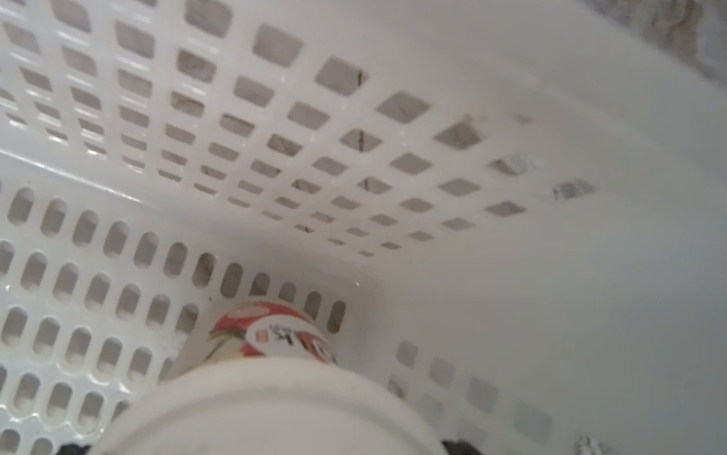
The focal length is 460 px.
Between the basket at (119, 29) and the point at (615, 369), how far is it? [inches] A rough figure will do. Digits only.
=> 4
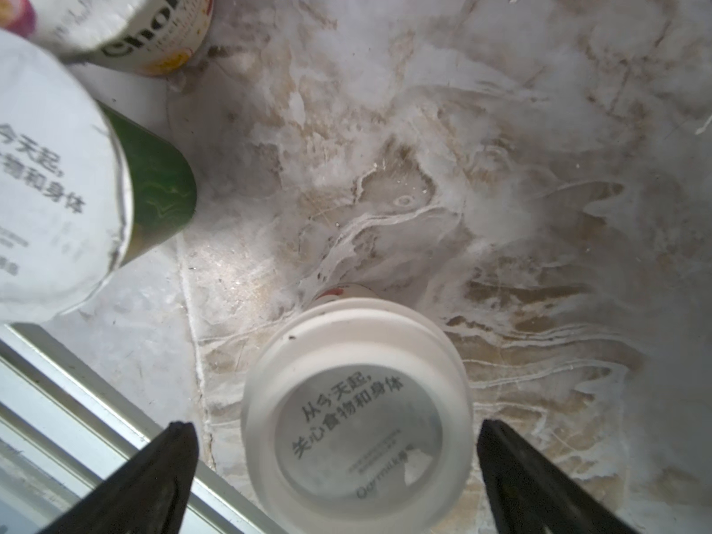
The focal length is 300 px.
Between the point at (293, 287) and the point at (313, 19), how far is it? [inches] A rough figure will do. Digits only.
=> 4
